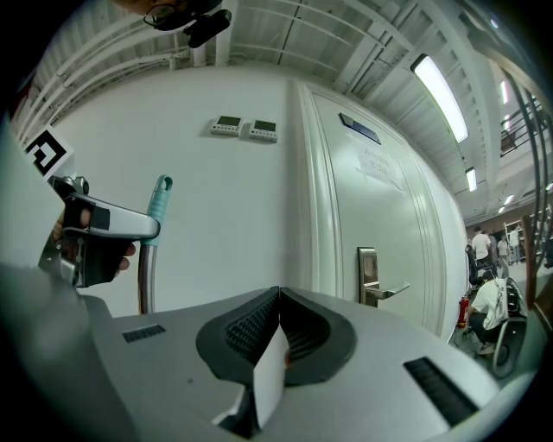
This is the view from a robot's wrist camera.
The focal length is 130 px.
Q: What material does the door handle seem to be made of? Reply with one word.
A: Metal
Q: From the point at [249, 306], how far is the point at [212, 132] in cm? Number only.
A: 42.5
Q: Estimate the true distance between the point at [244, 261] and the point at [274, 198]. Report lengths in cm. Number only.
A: 15.4
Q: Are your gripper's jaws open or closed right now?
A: Closed or nearly closed
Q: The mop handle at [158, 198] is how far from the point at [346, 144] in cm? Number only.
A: 63.9
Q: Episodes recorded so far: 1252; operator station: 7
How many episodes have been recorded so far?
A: 1252 episodes
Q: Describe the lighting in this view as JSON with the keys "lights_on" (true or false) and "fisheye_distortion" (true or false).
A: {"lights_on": true, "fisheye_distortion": true}
